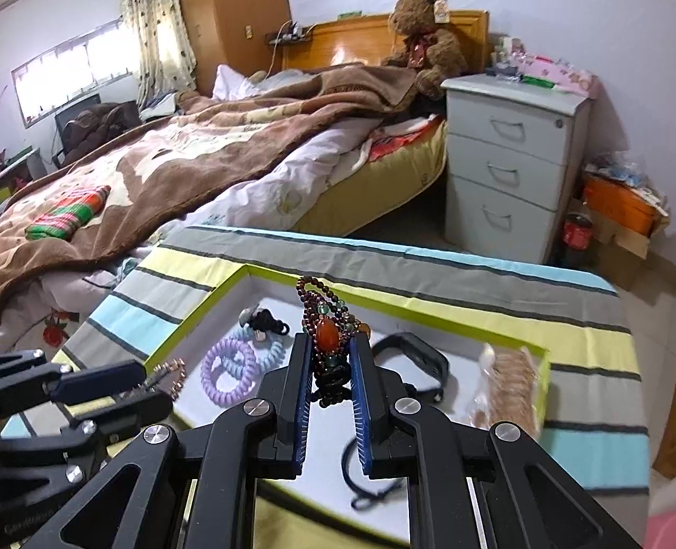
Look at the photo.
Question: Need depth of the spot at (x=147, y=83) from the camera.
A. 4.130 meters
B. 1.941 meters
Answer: B.

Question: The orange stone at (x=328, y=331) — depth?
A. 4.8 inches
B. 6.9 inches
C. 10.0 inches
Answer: A.

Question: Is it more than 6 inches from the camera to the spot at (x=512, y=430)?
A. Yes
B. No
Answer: B.

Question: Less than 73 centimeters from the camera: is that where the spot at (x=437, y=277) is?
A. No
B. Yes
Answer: B.

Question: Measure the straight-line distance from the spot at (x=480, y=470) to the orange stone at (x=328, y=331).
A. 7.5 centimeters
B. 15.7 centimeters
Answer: A.

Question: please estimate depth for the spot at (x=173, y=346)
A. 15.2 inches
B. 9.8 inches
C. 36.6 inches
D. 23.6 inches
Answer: B.

